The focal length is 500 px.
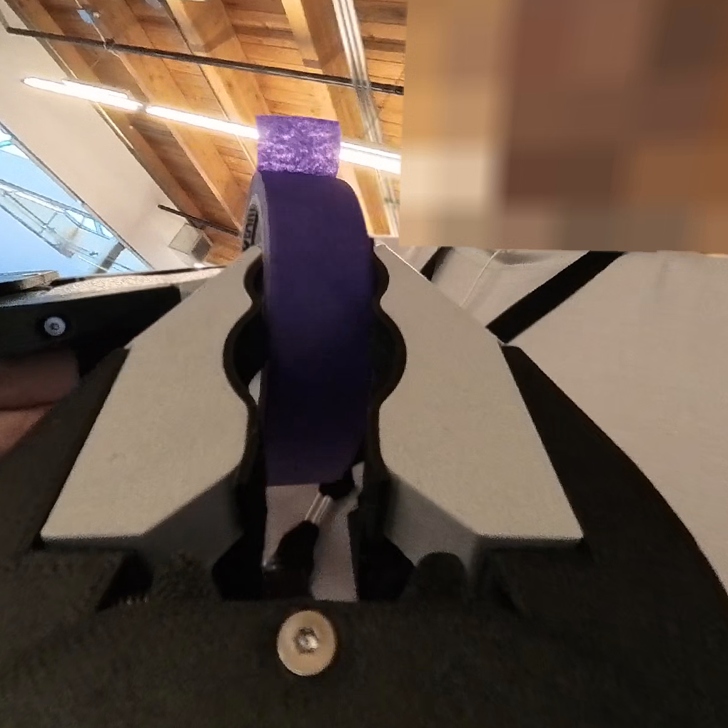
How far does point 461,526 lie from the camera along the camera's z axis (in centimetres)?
6.9

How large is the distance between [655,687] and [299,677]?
1.39 inches

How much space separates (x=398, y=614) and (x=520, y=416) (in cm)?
3.9

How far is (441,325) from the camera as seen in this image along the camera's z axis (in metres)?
0.101

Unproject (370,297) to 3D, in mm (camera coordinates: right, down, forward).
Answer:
(1, -17, 122)

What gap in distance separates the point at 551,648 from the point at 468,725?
11 mm

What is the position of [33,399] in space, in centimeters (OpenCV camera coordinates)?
(-10.9, 1.0, 15.9)

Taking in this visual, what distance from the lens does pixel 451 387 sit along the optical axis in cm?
8.8

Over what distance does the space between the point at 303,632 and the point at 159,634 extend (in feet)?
0.048

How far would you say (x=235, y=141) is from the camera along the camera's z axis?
176.76 inches

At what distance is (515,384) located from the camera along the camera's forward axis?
0.090 metres

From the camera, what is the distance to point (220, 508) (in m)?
0.072

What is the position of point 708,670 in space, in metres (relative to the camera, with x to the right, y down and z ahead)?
(0.034, 0.030, 0.060)

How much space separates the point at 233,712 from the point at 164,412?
0.143ft

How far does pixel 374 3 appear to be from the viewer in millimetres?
2524

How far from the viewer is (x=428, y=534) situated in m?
0.073

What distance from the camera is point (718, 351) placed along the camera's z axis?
28.6 centimetres
